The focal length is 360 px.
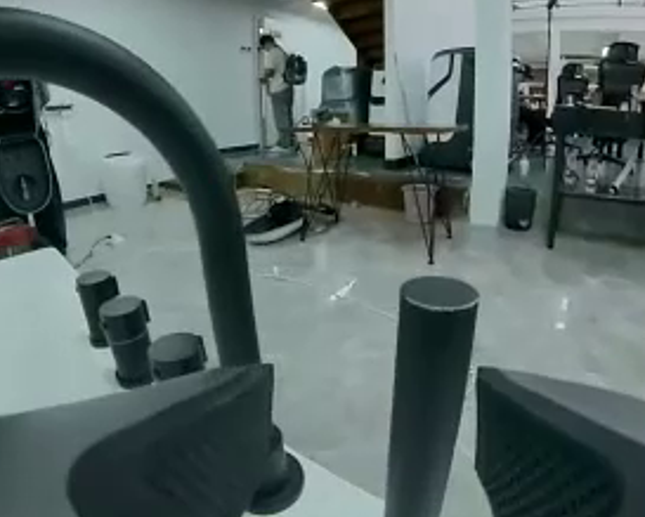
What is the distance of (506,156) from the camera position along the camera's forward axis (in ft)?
7.29

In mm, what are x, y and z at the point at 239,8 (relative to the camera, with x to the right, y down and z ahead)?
(-1314, -3557, 4414)

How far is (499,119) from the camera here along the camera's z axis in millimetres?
2139

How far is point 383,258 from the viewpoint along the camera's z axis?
6.804 ft

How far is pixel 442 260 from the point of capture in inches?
77.50

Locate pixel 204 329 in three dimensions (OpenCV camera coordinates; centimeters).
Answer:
(-51.7, 31.5, 157.7)

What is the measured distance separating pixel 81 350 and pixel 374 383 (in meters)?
0.94

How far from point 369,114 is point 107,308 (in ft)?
12.99

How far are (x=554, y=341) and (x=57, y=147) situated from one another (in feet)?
15.06

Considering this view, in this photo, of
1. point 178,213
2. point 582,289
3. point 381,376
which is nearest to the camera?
point 381,376

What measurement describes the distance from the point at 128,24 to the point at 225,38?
4.642 ft

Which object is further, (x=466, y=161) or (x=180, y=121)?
(x=466, y=161)

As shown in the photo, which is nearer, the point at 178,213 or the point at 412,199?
the point at 412,199

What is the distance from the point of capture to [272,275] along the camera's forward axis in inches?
78.41

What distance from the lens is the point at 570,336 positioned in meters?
1.21

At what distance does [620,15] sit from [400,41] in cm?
594.8

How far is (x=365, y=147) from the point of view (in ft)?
12.43

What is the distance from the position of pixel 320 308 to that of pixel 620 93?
112.87 inches

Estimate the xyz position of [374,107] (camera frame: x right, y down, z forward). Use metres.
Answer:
(0.559, -1.687, 3.729)

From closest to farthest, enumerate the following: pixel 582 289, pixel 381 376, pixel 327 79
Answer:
pixel 381 376, pixel 582 289, pixel 327 79

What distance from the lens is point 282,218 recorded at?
8.497 feet

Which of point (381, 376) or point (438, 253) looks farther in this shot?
point (438, 253)

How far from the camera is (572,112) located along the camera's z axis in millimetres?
1584
